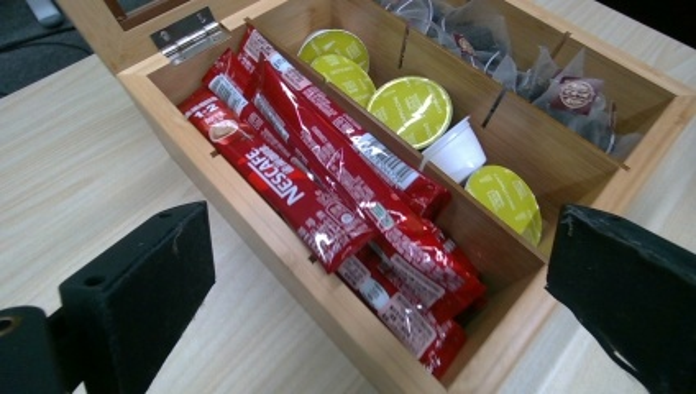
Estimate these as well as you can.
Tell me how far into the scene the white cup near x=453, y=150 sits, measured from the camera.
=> 0.200 m.
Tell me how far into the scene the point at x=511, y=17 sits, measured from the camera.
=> 0.234 m.
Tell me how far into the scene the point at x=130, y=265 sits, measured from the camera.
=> 0.062 m.
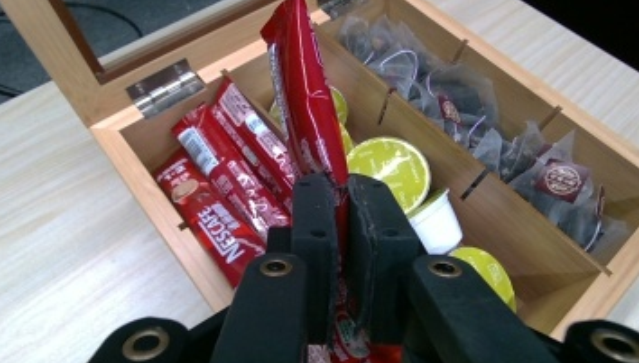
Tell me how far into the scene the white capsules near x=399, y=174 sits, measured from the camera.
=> 0.234 m.
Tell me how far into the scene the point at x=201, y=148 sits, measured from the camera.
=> 0.213 m.
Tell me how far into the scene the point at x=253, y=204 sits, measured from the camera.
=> 0.196 m.
